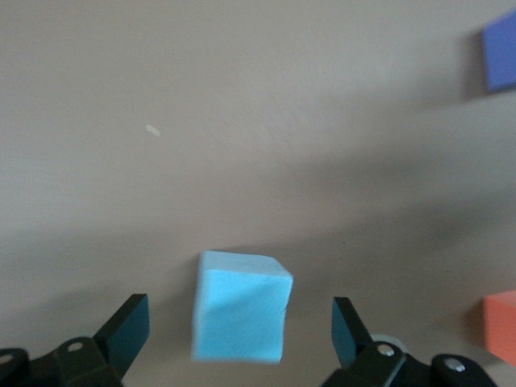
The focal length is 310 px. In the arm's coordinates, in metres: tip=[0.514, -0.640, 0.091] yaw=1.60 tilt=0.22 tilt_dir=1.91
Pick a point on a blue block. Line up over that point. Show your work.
Blue block: pixel (244, 289)
Going straight down, the gripper lands at: (234, 298)
Error right in the image ≈ 0.006 m
Error up in the image ≈ 0.005 m
Image right, in the arm's axes = (cos(yaw), sin(yaw)) = (cos(1.60), sin(1.60)) = (-0.029, 1.000)
Image up, in the arm's axes = (-sin(yaw), cos(yaw)) = (-1.000, -0.029)
Move = error right × image right + error up × image up = 0.006 × (-0.029, 1.000) + 0.005 × (-1.000, -0.029) = (-0.005, 0.006) m
Goal = tip + move = (0.514, -0.640) + (-0.005, 0.006) = (0.509, -0.634) m
Distance to move = √((-0.005)² + 0.006²) = 0.008 m
Already lined up (within 0.02 m)? 0.008 < 0.02, so yes
